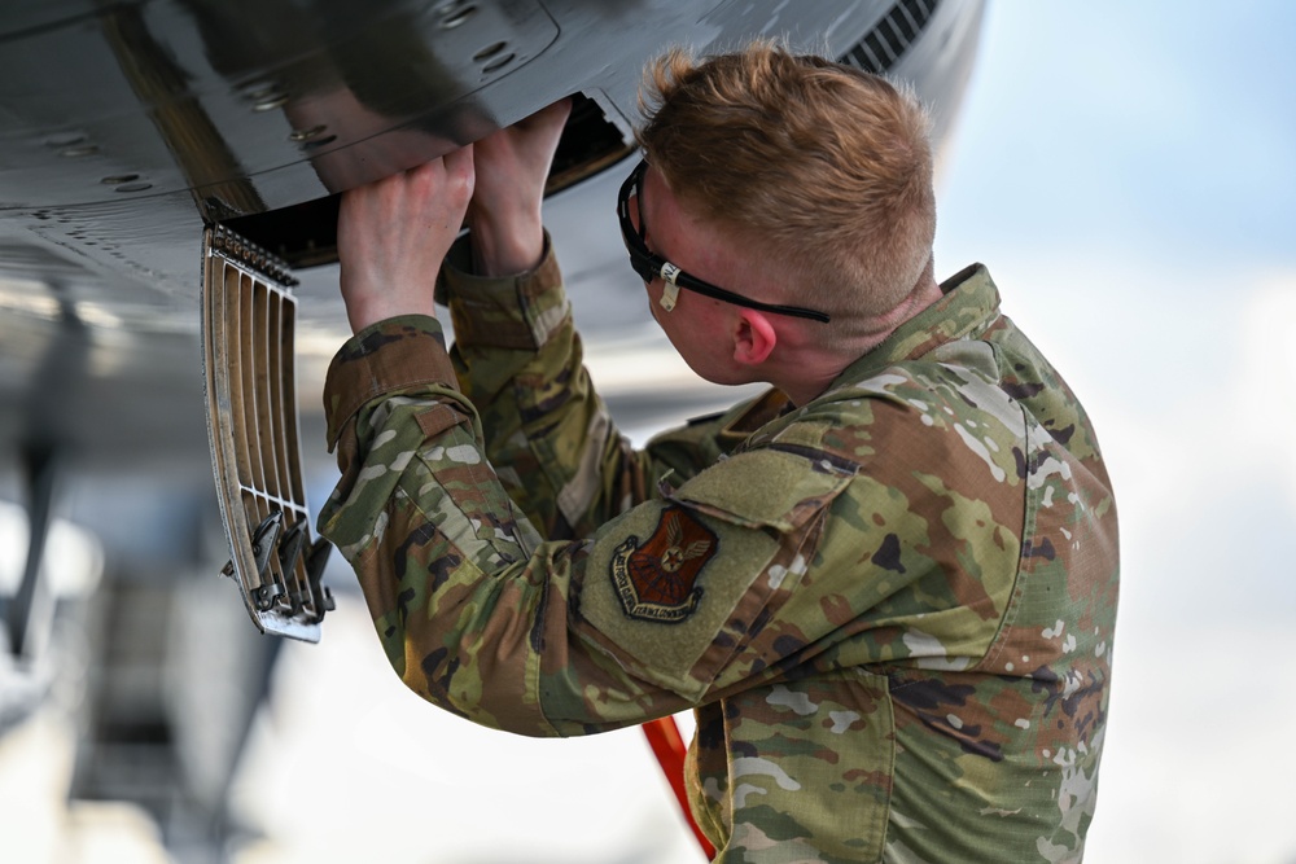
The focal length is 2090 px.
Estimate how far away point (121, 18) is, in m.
1.212
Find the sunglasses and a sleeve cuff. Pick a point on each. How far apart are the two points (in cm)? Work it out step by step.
Sunglasses: pixel (671, 271), depth ≈ 143.7 cm
Sleeve cuff: pixel (385, 367), depth ≈ 149.2 cm
Difference across the image ≈ 21.4 cm
Depth difference = 149.2 - 143.7 = 5.5 cm
Total distance = √(difference across the image² + depth difference²) = √(21.4² + 5.5²) = 22.1 cm
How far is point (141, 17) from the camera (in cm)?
121.5
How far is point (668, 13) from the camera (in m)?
1.401
